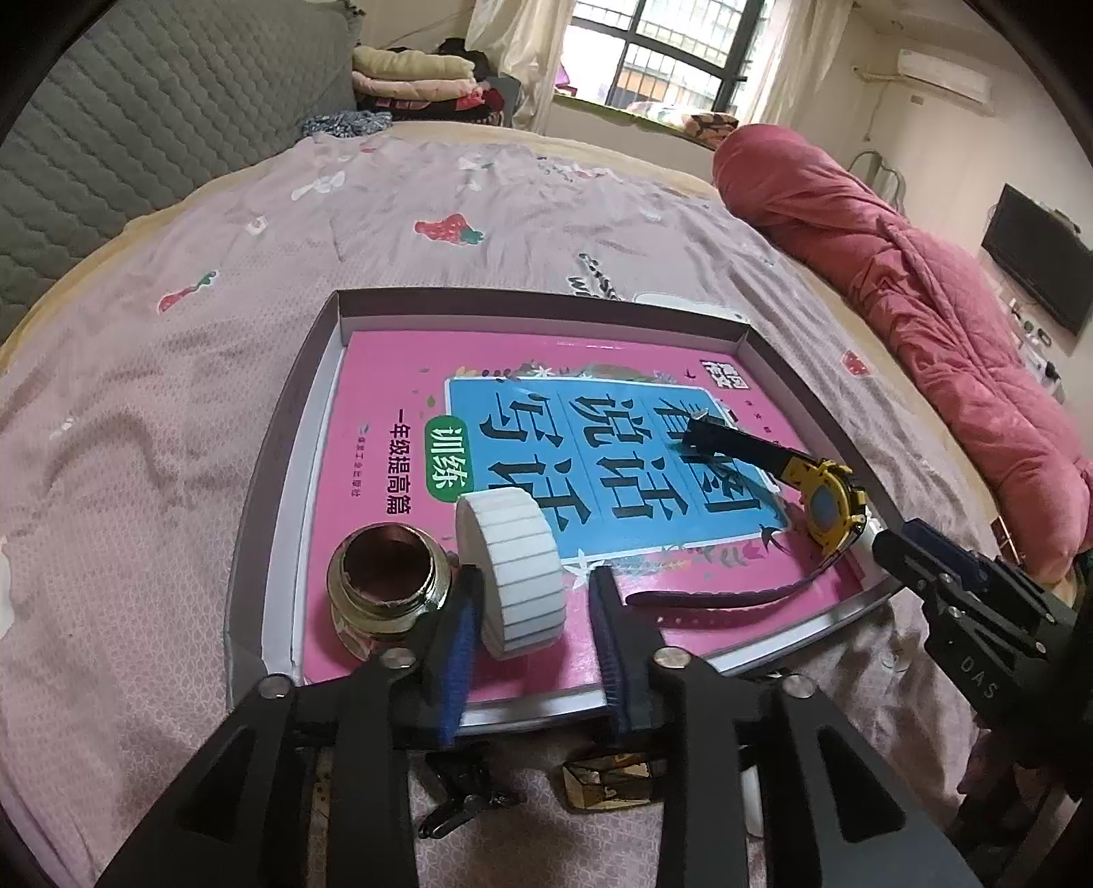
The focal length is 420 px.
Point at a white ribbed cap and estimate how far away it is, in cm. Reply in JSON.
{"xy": [519, 581], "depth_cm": 9.9}
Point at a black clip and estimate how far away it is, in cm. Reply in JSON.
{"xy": [457, 796], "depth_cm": 9.2}
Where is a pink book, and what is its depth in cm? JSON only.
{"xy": [383, 382], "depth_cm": 20.7}
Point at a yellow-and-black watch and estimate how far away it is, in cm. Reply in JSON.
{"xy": [829, 505], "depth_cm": 17.3}
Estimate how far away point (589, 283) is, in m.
0.350
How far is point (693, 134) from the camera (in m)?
2.026
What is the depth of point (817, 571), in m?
0.161
